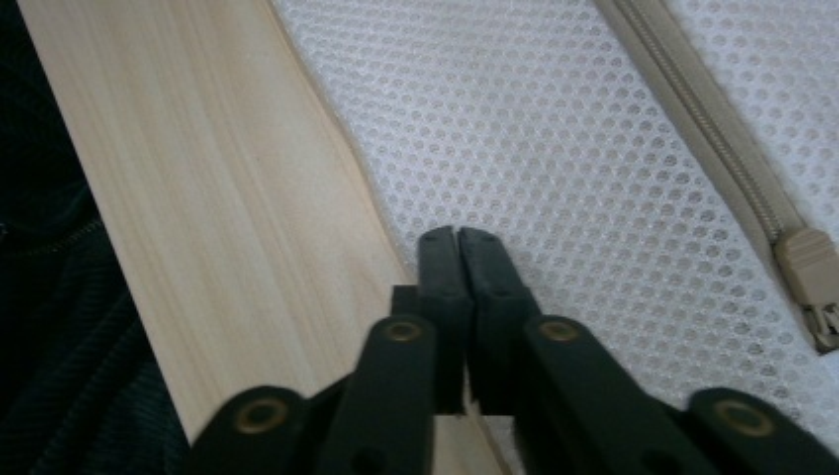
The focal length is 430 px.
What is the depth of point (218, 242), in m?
0.123
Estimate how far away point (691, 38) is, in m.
0.106
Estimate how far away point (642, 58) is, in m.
0.108
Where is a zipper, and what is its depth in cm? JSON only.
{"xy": [796, 248], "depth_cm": 9.8}
